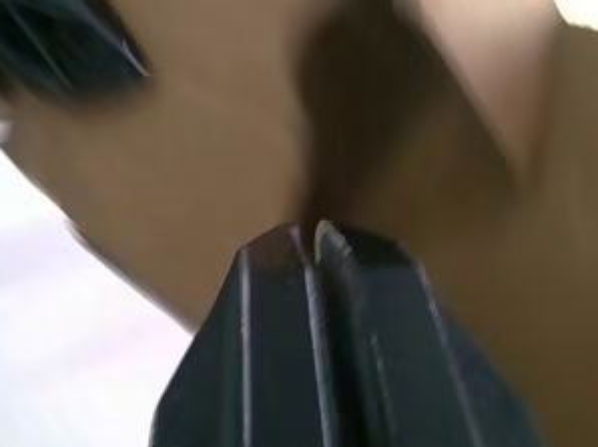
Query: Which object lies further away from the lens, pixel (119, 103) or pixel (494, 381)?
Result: Pixel (119, 103)
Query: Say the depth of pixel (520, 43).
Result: 10.6 centimetres
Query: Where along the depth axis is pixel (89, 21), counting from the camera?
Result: 14.0 centimetres
